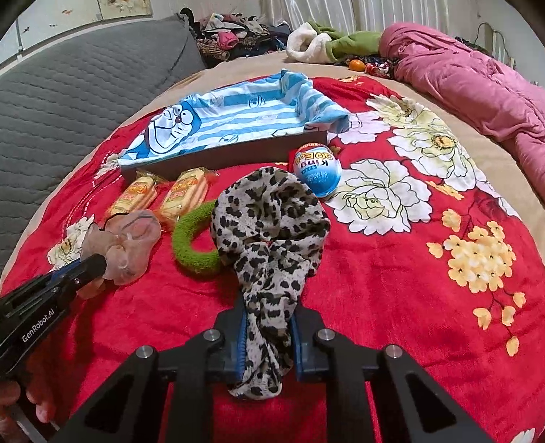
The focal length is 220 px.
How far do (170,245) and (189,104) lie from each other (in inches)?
14.55

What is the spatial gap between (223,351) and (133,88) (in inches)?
47.85

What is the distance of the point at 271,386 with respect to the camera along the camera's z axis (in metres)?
0.072

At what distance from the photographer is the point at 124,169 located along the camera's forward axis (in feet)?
0.897

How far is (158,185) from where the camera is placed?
0.897 feet

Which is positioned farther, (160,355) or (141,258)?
(141,258)

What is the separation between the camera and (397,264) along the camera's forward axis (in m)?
0.146

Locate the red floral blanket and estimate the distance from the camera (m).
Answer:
(398, 271), 0.143 m

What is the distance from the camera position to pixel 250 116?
383mm

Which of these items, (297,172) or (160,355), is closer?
(160,355)

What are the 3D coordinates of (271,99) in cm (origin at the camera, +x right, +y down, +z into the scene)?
(-0.1, -25.3, 41.3)

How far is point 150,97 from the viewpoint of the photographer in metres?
0.905

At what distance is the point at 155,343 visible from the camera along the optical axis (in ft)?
0.406

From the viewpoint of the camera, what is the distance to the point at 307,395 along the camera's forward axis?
9.4cm

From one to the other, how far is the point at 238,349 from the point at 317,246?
64mm

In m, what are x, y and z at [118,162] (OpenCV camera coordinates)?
(-0.230, -0.092, 0.268)

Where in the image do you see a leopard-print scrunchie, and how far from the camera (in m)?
[268, 228], 0.114 m

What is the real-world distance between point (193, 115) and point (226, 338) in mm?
472

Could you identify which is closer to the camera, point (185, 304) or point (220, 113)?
point (185, 304)
